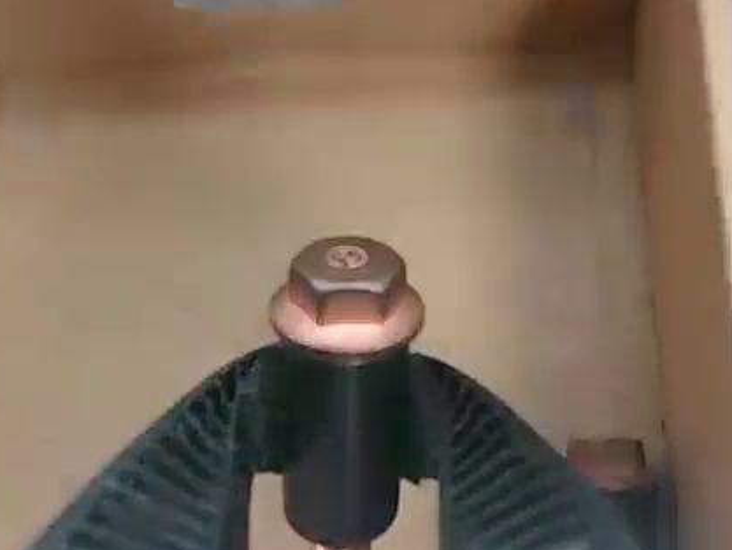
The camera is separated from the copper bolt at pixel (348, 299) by 109 millimetres.
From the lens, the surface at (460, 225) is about 205 millimetres away.
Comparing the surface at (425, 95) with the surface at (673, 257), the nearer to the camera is the surface at (673, 257).
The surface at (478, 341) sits 195 millimetres from the camera.
